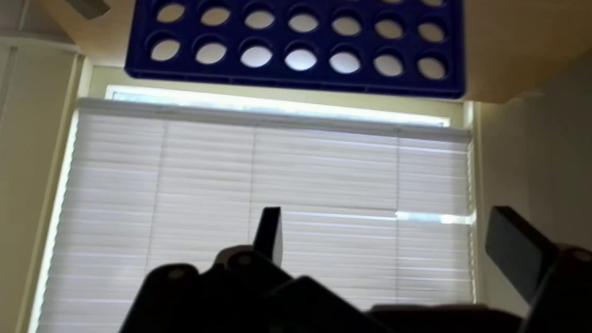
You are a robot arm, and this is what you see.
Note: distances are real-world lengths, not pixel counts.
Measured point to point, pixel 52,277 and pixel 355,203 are 617 mm apart.
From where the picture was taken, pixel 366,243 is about 833 mm away.
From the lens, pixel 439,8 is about 318 mm away.
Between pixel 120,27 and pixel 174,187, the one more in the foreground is pixel 120,27.
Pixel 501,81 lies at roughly 758 mm from the camera.
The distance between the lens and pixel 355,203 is 850 mm.
